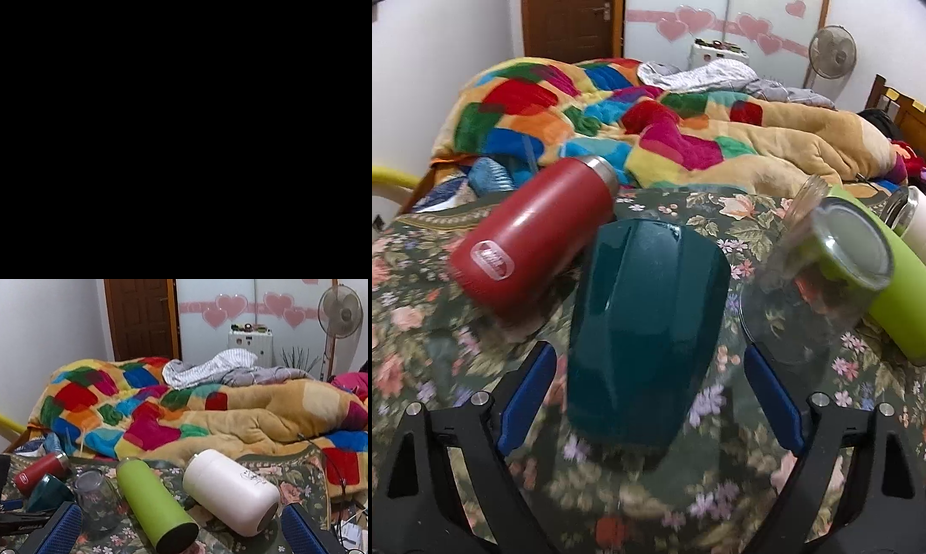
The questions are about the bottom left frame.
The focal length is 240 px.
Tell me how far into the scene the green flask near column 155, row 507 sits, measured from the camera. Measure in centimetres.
It's roughly 30.5 cm from the lens.
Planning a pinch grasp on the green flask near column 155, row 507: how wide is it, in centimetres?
The green flask near column 155, row 507: about 6.1 cm.
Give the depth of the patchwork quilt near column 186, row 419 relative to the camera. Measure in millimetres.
About 764 mm.
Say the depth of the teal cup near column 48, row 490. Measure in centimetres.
33.7 cm or so.
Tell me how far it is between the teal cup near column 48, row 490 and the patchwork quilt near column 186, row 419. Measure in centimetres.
50.9 cm
